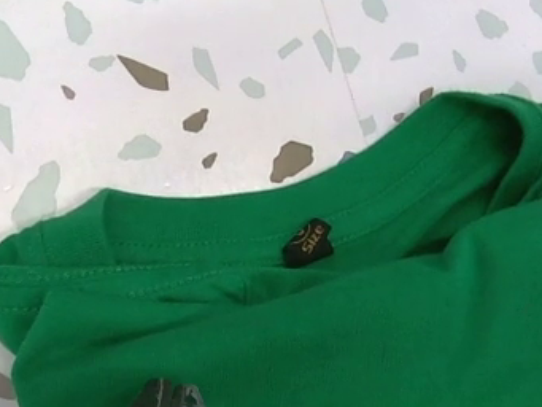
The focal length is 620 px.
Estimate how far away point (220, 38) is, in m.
0.210
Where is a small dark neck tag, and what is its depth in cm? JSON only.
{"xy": [309, 247], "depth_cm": 20.3}
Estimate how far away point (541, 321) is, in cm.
18.5
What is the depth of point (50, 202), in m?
0.189
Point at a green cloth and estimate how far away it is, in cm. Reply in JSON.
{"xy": [503, 377], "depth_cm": 18.3}
